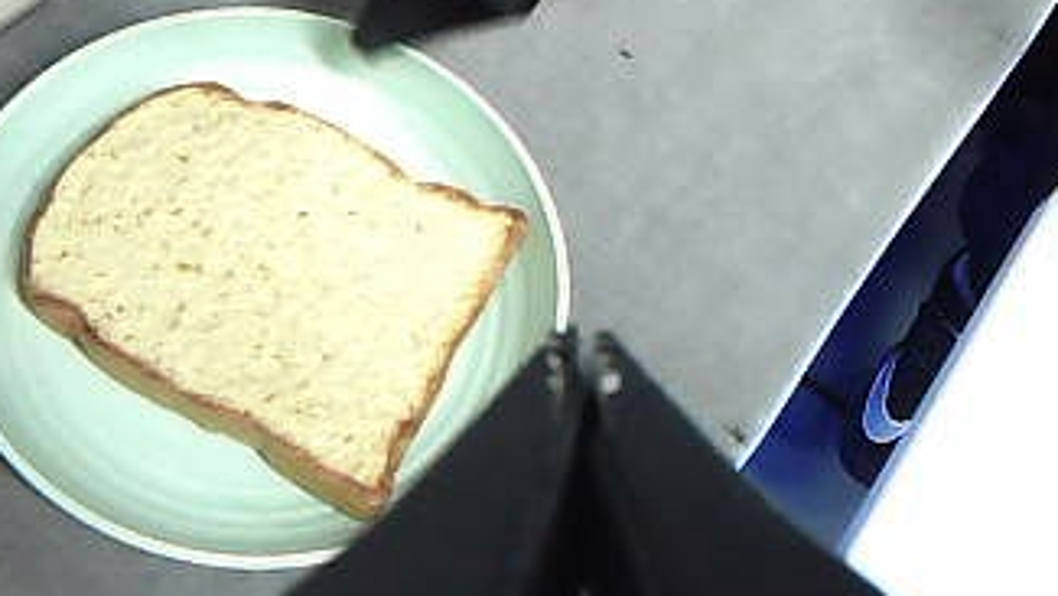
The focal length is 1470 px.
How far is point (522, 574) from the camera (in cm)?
8.9
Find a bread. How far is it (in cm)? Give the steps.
Location: (236, 258)
Edge pixels: (62, 171), (444, 367)
Size in pixels = sqrt((444 - 62)^2 + (367 - 171)^2) = 429 px
Physical size: about 14.0 cm
Distance = focal length * physical size / size in pixels = 1470 * 14.0 / 429 = 48.0 cm
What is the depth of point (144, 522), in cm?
43.9
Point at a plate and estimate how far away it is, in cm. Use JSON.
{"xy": [170, 486], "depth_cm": 44.9}
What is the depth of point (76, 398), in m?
0.455
